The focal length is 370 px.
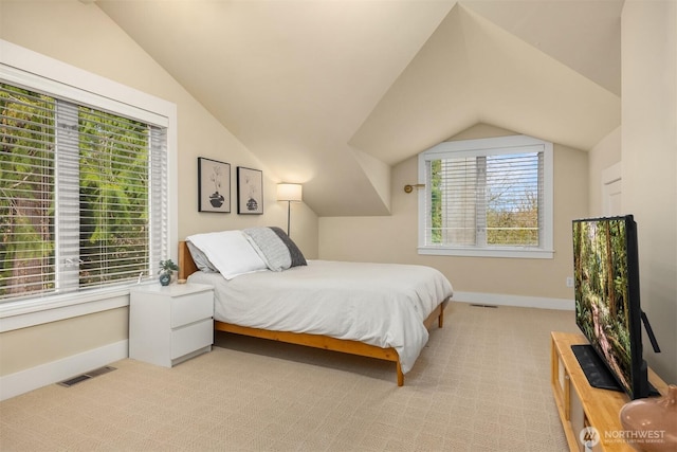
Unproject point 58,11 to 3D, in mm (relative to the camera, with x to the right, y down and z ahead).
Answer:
(-1853, -1422, 2459)

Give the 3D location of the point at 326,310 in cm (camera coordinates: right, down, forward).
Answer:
(-8, 58, 254)

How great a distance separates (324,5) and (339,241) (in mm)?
3517

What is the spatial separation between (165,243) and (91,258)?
61cm

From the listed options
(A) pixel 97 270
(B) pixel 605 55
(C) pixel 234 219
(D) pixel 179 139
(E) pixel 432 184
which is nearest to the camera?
(B) pixel 605 55

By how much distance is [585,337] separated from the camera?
1.98m

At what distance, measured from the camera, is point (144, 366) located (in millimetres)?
2652

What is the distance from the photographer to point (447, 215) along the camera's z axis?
5078mm

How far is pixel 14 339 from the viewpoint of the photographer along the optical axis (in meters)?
2.22

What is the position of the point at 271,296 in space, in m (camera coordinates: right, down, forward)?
(-0.50, 0.53, 2.76)

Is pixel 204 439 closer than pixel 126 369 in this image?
Yes

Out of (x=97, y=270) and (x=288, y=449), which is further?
(x=97, y=270)

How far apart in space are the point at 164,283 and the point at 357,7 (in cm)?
248

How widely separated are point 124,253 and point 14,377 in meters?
1.04

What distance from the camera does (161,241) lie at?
3.23m

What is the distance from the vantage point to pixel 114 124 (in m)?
2.89

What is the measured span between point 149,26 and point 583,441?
362cm

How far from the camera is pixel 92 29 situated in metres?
2.67

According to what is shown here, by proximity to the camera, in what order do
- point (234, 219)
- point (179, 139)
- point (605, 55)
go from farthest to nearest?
point (234, 219) → point (179, 139) → point (605, 55)

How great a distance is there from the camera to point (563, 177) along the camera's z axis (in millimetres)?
4457

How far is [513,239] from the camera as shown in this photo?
15.5ft

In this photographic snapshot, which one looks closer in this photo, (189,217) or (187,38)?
(187,38)

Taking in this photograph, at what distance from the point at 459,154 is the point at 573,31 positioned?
2.77 m
